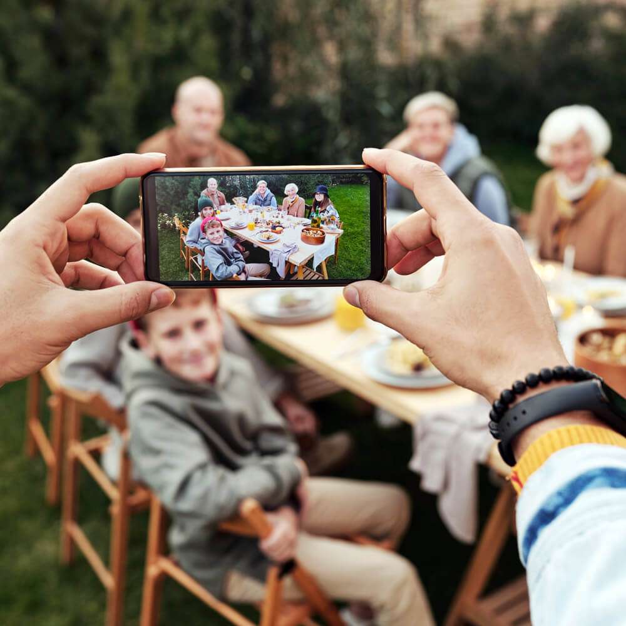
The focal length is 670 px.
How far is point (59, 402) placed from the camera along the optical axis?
2760 mm

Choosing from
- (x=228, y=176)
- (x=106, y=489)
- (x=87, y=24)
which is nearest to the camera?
(x=228, y=176)

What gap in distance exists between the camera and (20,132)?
471 cm

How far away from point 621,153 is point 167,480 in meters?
5.96

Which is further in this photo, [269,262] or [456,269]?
[269,262]

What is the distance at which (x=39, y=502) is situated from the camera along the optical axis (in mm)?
3041

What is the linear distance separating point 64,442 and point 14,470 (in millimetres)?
306

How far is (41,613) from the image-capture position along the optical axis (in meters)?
2.44

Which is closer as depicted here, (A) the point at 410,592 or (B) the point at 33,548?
(A) the point at 410,592

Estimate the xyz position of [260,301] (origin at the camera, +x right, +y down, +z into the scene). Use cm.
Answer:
(-22, -5, 274)

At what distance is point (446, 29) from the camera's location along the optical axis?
295 inches

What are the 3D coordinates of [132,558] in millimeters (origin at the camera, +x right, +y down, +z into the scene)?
(-726, 986, 2691)

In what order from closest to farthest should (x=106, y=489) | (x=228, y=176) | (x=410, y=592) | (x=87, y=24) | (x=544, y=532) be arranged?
(x=544, y=532) < (x=228, y=176) < (x=410, y=592) < (x=106, y=489) < (x=87, y=24)

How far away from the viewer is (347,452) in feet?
9.64

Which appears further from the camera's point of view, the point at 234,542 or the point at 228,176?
the point at 234,542

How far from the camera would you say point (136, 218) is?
249 cm

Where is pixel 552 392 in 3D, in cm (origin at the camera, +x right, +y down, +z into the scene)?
(25, 8, 70)

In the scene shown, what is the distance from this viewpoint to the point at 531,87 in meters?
7.01

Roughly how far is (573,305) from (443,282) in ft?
5.67

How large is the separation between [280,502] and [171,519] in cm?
104

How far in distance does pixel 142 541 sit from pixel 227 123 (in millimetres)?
3826

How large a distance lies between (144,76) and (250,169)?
14.1 ft

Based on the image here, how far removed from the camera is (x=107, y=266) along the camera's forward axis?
1144 millimetres
